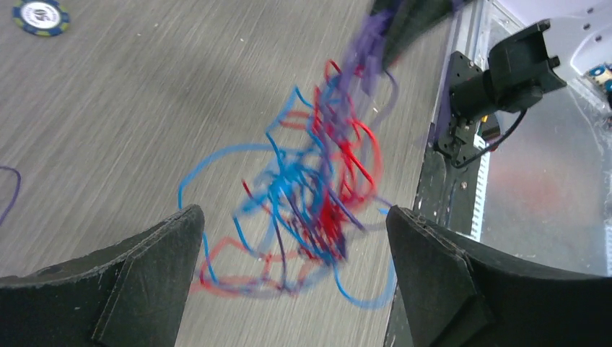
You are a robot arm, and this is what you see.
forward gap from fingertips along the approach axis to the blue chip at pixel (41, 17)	207 mm
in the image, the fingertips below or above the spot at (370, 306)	Above
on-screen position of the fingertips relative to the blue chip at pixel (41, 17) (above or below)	Below
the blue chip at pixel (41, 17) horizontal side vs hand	Left
